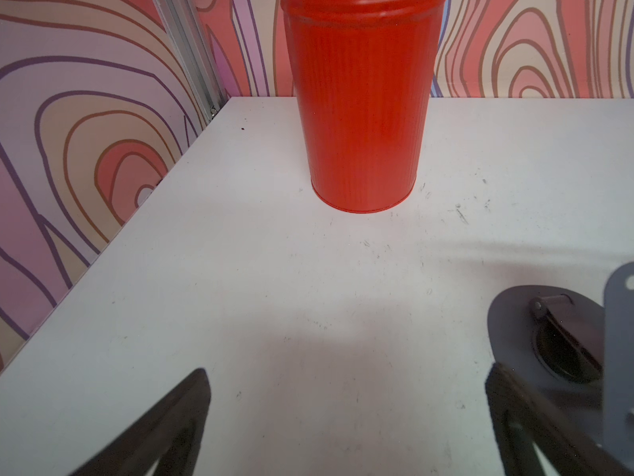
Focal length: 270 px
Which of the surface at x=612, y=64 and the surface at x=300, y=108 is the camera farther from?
surface at x=612, y=64
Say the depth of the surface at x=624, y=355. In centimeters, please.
9.5
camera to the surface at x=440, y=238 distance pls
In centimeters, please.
21.1
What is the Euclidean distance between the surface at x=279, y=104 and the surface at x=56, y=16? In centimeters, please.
22.5
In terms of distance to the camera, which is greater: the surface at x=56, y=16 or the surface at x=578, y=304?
surface at x=56, y=16
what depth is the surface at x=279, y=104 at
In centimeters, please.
39.1
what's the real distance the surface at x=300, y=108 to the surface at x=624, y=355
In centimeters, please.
21.9
